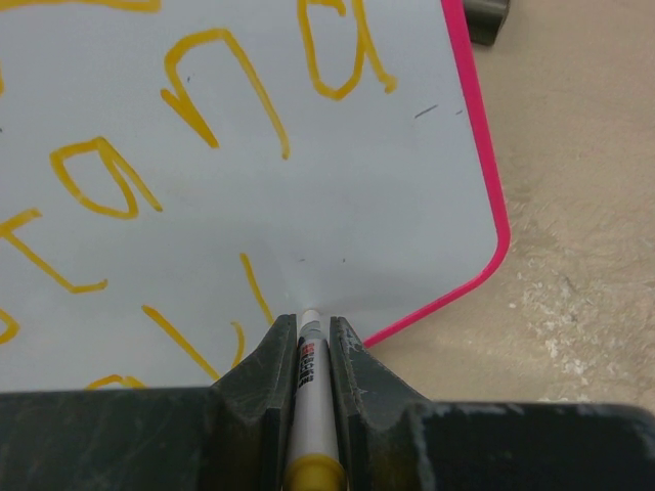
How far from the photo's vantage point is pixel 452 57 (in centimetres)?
14.2

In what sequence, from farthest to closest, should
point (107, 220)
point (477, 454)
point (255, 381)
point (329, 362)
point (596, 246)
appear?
point (596, 246) → point (107, 220) → point (329, 362) → point (255, 381) → point (477, 454)

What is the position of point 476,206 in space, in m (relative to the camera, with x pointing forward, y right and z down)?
(0.185, 0.062, -0.016)

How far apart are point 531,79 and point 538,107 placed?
0.71 inches

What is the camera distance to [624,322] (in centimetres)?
22.4

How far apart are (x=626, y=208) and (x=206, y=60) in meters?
0.22

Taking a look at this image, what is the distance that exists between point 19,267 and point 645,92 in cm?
30.5

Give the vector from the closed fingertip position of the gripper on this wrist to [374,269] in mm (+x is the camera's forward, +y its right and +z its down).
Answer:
(43, 24, -18)

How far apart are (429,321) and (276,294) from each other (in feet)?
0.31

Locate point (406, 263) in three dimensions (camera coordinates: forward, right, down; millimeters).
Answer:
(194, 34, 8)

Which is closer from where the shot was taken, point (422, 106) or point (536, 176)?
point (422, 106)

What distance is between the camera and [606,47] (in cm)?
25.0

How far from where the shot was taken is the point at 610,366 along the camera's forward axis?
221 millimetres

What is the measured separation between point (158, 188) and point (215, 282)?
0.04 metres

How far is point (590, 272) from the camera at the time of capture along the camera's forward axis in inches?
9.07

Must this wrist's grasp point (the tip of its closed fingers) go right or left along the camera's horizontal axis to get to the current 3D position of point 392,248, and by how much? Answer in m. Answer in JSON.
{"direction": "right", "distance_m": 0.031}

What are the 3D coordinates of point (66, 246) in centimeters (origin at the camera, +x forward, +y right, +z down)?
(14.3, -8.6, 0.0)

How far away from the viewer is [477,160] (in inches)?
6.67

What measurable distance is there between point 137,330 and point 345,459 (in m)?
0.13

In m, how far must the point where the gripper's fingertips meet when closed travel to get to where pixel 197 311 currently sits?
0.06

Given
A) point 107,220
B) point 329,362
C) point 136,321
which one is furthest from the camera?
point 136,321

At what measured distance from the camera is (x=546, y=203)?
0.24 metres

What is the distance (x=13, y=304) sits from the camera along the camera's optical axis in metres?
0.15

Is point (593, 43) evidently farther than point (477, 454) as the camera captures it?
Yes

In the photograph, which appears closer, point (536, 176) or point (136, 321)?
point (136, 321)

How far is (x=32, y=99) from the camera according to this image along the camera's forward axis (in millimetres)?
116

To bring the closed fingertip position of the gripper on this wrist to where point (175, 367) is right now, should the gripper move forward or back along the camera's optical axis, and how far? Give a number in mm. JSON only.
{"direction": "forward", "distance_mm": 44}
